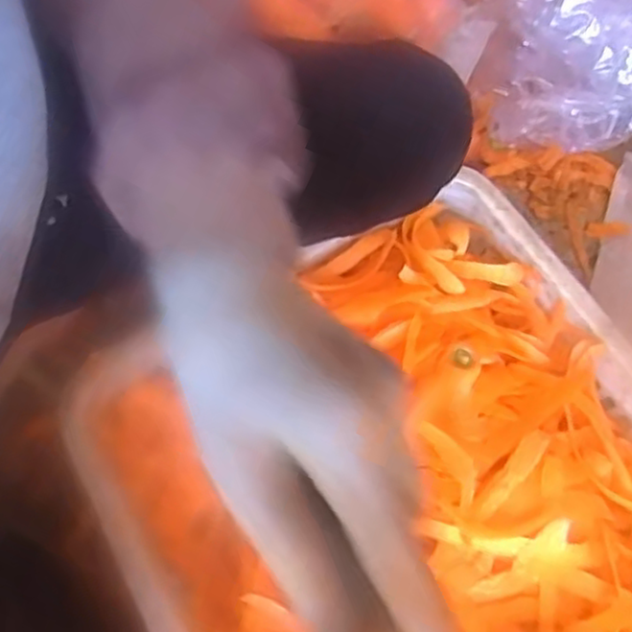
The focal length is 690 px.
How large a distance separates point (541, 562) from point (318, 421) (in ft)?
1.059

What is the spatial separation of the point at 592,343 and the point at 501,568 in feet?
0.556

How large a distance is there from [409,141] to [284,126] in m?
0.211

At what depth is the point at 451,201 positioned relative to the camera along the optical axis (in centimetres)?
57.8

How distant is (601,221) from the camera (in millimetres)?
854

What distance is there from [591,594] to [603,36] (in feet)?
2.095

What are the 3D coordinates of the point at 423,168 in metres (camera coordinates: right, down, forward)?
(0.077, -0.109, 0.496)

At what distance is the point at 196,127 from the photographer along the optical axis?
0.856 ft

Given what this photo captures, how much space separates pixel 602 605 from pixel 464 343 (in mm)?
183

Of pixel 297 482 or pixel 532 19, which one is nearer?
pixel 297 482

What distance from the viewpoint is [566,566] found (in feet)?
1.607

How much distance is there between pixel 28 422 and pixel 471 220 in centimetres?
36.9

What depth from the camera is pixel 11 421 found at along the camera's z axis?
455 millimetres

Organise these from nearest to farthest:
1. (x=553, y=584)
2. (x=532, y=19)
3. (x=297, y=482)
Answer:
(x=297, y=482), (x=553, y=584), (x=532, y=19)

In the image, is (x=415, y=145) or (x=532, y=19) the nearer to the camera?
(x=415, y=145)

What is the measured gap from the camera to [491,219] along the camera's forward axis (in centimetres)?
56.1

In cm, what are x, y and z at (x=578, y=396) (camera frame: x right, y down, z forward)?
(19.2, 5.5, 52.9)

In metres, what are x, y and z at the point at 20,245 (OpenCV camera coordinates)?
(-0.112, -0.028, 0.258)

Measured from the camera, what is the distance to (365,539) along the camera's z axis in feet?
0.772

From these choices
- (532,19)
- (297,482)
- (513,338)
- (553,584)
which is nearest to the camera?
(297,482)

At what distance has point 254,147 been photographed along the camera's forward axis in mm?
279

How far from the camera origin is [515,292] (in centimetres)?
56.3
